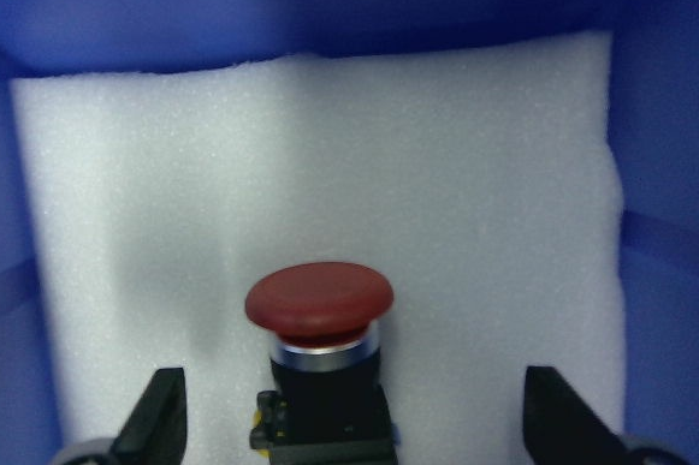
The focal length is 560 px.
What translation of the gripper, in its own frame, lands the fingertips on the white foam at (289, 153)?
21 mm left / 64 mm up / 10 mm forward
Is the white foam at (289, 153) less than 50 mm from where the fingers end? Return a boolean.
false
